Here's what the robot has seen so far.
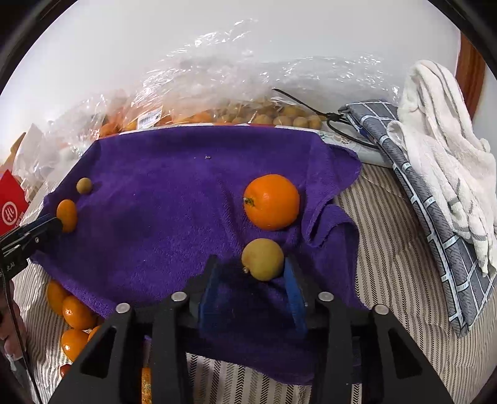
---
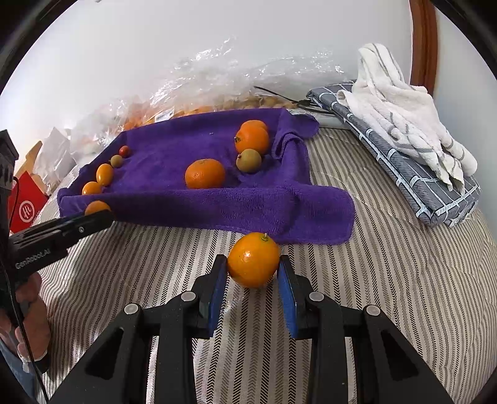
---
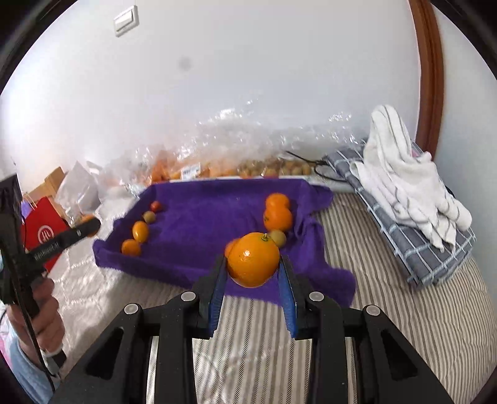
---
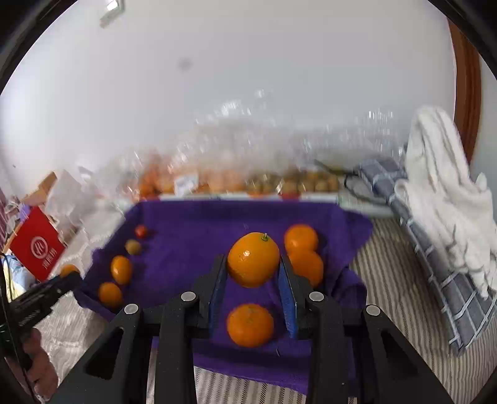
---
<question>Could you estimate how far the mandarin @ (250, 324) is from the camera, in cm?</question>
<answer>13.7cm from the camera.</answer>
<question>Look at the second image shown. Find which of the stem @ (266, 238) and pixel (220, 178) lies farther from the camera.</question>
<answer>Pixel (220, 178) is farther.</answer>
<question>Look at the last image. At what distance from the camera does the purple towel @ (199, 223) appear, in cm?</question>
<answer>I'd say 28.4cm.</answer>
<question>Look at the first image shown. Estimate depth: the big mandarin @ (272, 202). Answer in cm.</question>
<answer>Around 12.8cm.</answer>
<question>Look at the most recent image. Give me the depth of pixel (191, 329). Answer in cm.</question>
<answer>Depth: 6.4cm.</answer>
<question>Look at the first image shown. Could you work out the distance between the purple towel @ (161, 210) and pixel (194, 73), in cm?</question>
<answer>~23.7cm</answer>
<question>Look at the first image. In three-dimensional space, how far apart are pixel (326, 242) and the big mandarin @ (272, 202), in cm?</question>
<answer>Close to 4.4cm.</answer>
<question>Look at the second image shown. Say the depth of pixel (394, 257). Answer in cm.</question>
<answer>Estimated at 12.4cm.</answer>
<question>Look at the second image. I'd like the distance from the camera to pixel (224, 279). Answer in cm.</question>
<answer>I'd say 10.0cm.</answer>
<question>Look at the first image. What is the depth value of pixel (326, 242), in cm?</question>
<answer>That's 11.5cm.</answer>
